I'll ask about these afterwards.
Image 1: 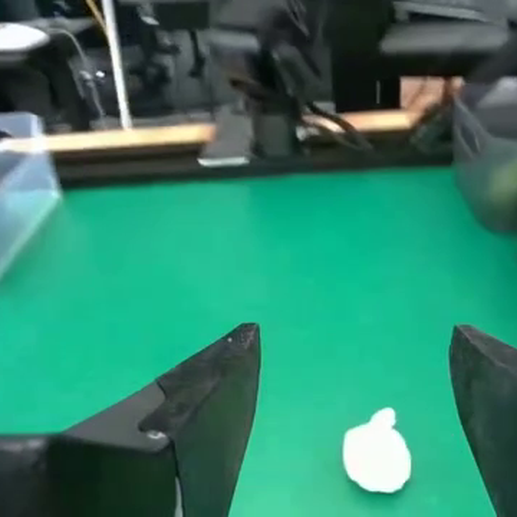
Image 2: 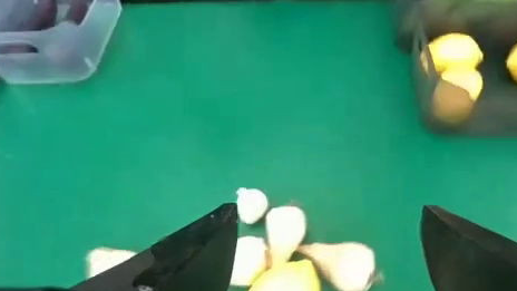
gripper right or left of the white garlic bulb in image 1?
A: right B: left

B

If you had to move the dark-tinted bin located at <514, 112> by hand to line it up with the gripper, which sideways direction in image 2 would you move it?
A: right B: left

B

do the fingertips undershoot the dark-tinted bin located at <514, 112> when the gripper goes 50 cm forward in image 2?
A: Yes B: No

B

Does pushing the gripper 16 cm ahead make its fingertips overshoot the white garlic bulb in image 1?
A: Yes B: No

A

